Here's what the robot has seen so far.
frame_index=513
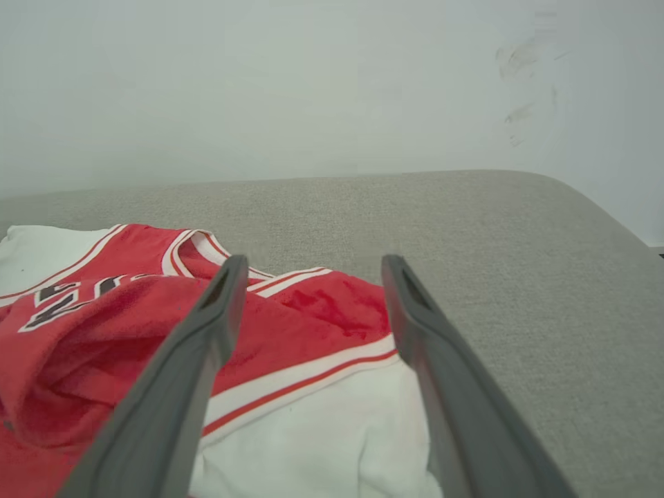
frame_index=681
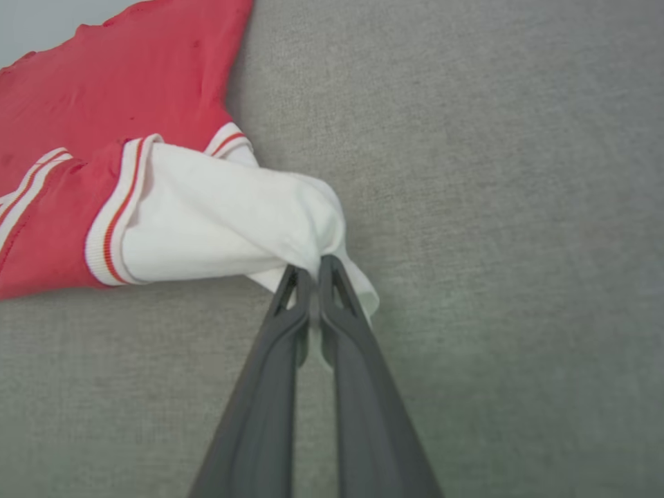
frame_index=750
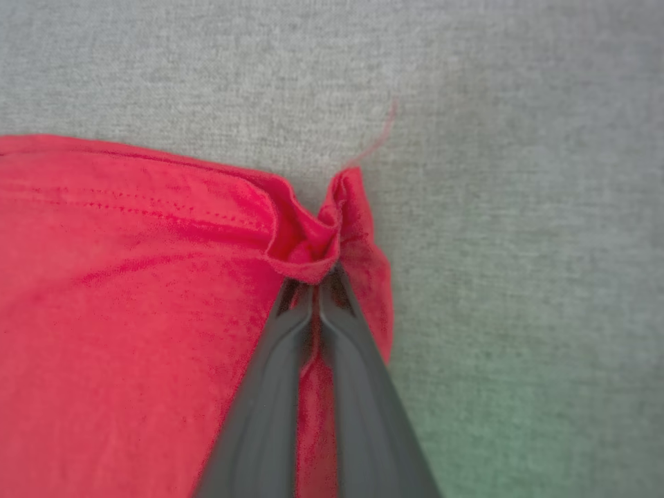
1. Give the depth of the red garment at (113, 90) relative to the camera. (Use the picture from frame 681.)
Close to 23.9 centimetres.
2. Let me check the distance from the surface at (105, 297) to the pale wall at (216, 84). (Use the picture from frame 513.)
46.9 centimetres or so.
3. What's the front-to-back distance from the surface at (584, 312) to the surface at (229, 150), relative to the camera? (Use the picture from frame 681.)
By about 3.8 centimetres.
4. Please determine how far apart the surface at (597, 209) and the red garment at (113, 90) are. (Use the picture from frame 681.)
approx 30.4 centimetres
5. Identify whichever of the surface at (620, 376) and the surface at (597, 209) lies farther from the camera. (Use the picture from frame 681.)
The surface at (597, 209), I'd say.
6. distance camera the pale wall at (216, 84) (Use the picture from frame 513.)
It's 51.5 centimetres away.
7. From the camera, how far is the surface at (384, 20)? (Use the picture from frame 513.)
48.2 centimetres from the camera.
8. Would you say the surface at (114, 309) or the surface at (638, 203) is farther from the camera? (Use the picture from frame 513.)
The surface at (638, 203), it's more distant.
